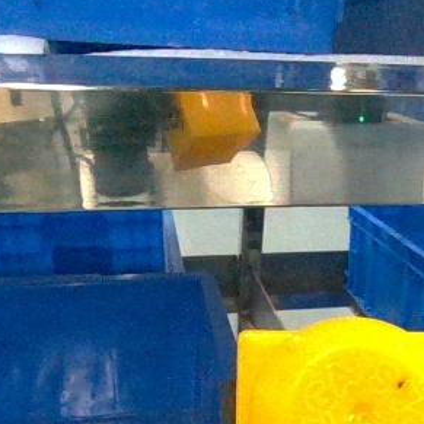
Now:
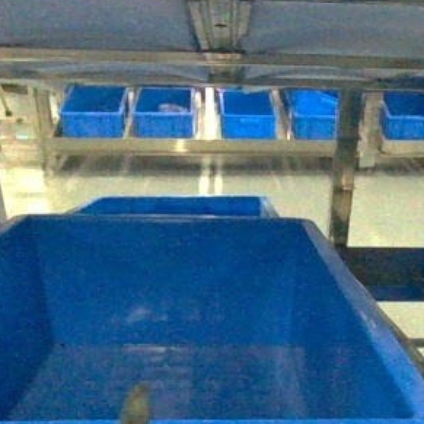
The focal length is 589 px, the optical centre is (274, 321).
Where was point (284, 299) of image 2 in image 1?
[185, 364]
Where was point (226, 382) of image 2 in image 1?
out of view
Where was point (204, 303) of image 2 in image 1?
[92, 375]
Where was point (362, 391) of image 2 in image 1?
out of view
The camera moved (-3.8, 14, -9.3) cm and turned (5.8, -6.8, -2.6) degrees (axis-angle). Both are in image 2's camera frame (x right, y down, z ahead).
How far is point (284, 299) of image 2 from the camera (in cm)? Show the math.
Match in image 1: (185, 364)
Lens distortion: small
Corrected for the turn = (185, 364) rotated by (-5.8, 6.8, 2.6) degrees = (252, 421)
Disparity in y = 421 - 299 = 122 px
Pixels from centre = 421 - 321 = 100 px
Depth = (focal length * move down - pixels from centre * move ahead) / disparity = (589 * 14 - 100 * (-9.3)) / 122 = (8246 - (-930)) / 122 = 9176 / 122 = 75.2 cm
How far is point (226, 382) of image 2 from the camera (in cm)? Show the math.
Match in image 1: out of view, so can't triangulate
Depth ~ 68.1 cm
